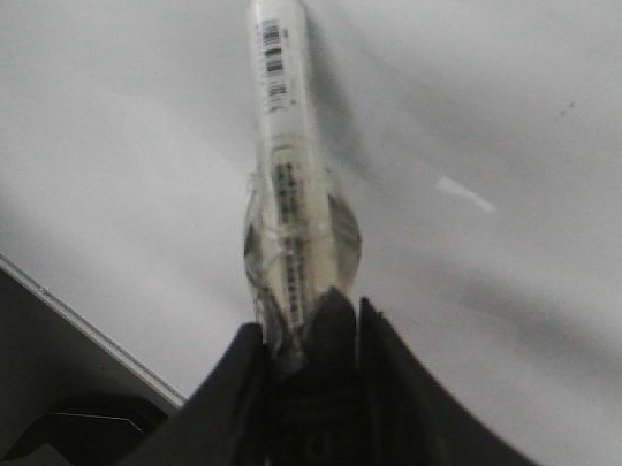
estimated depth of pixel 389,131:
17.0 cm
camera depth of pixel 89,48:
22.5 cm
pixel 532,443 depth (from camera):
21.0 cm
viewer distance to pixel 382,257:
20.0 cm
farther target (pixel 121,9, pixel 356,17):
Pixel 121,9
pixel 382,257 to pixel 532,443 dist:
8.7 cm
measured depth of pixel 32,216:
34.8 cm
